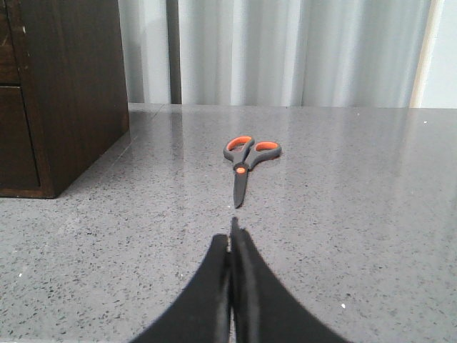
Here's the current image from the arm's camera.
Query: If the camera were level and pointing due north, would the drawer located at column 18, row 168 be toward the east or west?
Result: West
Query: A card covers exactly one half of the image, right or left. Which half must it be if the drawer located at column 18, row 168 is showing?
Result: Right
